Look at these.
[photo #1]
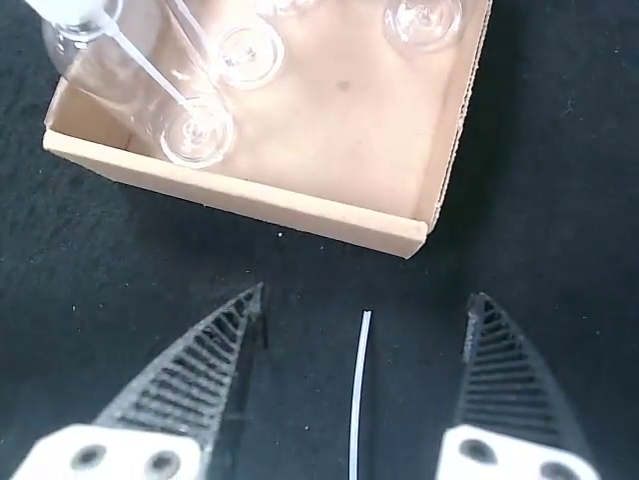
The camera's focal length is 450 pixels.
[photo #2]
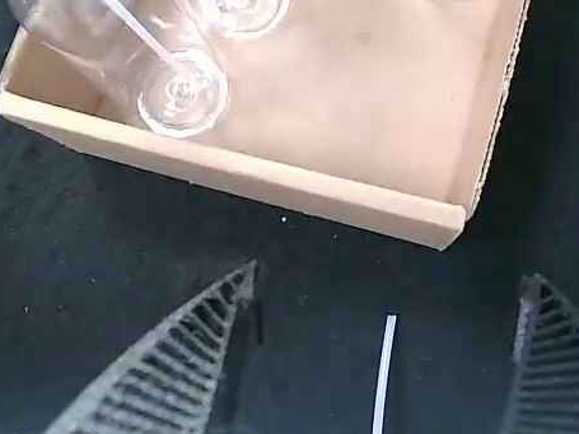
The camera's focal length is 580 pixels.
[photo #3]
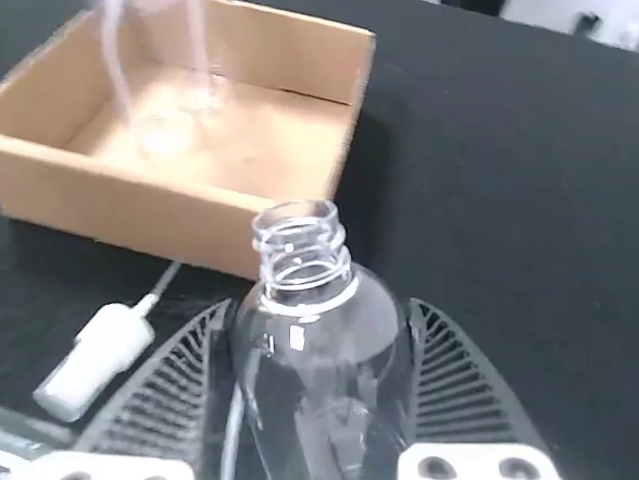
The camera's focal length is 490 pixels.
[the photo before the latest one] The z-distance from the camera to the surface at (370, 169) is 21.7 centimetres.
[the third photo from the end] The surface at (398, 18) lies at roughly 22.1 centimetres from the camera.
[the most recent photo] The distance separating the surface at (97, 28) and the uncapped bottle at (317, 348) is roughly 25.4 centimetres.
